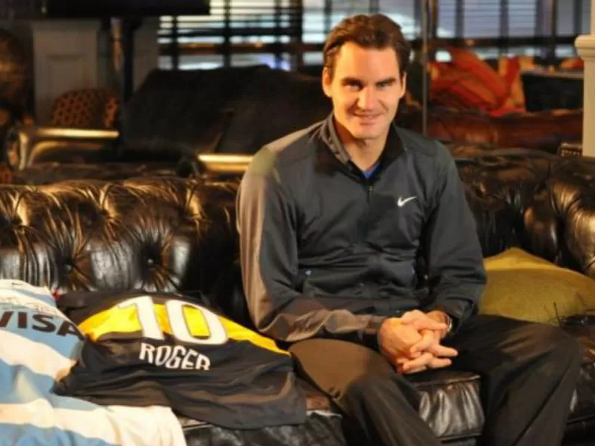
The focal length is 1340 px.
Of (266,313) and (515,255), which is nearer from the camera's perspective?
(266,313)

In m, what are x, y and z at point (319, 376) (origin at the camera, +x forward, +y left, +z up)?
(2.91, -0.05, -0.33)

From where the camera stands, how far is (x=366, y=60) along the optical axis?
315 cm

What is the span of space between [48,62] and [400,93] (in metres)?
5.72

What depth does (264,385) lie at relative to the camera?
288 centimetres

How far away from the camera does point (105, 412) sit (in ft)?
8.83

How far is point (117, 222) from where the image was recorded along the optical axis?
135 inches

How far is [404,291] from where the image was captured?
3240 millimetres

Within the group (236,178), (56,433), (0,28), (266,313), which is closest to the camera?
(56,433)

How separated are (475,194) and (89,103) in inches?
173

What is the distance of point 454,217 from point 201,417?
889mm

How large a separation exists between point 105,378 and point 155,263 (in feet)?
2.31

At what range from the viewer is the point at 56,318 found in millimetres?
2888

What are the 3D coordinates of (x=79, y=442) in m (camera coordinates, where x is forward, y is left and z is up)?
(2.61, 0.42, -0.43)

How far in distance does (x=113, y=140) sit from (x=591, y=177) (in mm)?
3199

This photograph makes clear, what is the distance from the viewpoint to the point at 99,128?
21.9ft

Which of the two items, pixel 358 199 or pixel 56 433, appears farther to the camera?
pixel 358 199

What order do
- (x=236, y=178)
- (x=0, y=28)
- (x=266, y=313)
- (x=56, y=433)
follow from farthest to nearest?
(x=0, y=28) > (x=236, y=178) > (x=266, y=313) > (x=56, y=433)

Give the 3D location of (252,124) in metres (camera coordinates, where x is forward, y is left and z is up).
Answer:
(6.01, 0.20, 0.44)

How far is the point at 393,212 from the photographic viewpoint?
3220mm

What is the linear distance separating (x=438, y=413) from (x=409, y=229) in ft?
1.62

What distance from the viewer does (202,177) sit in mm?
3758
